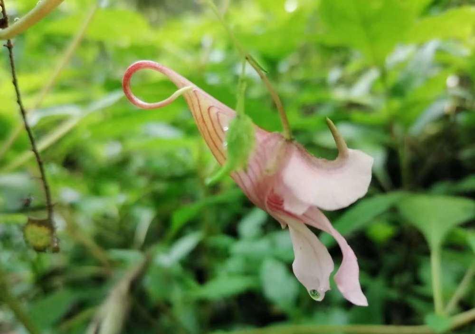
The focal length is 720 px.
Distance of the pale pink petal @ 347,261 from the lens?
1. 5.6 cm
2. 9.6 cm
2
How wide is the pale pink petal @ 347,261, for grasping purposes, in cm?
0.4 cm
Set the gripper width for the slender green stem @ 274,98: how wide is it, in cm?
0.1 cm
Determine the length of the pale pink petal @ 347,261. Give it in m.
0.014 m
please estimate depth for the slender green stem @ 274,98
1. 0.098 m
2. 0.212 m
1
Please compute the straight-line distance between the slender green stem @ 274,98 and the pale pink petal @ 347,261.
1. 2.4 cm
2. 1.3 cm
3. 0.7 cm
1
